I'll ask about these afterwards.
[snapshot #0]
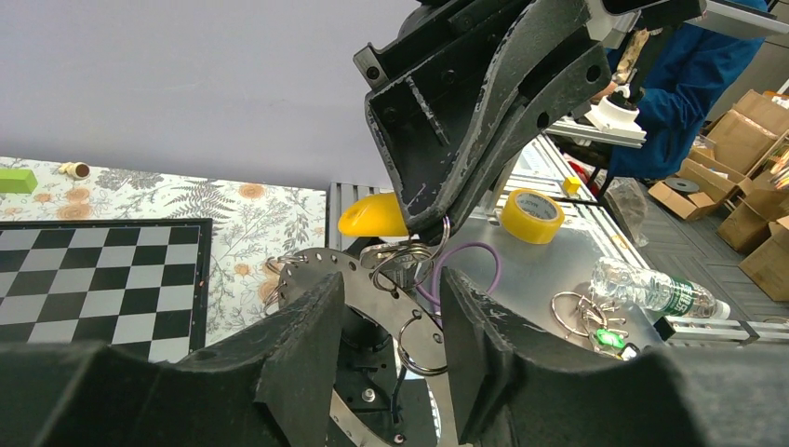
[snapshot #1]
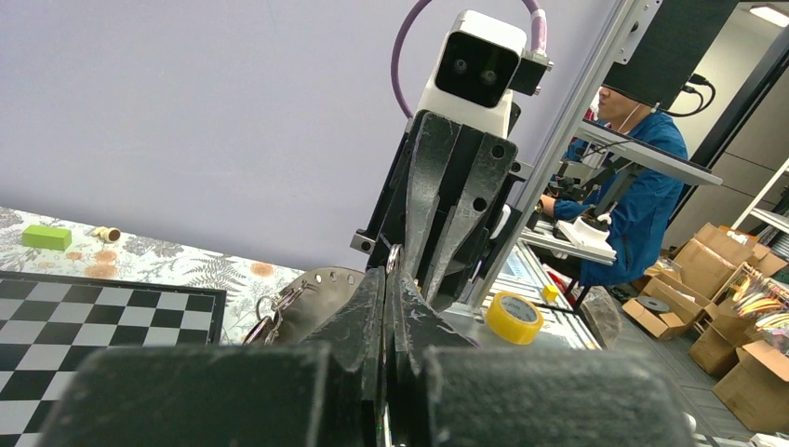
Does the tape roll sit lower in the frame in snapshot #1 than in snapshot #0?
Yes

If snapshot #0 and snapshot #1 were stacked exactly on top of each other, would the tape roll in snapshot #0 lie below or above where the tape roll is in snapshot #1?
Above

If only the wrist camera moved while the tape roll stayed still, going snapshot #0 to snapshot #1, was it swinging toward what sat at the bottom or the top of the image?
The top

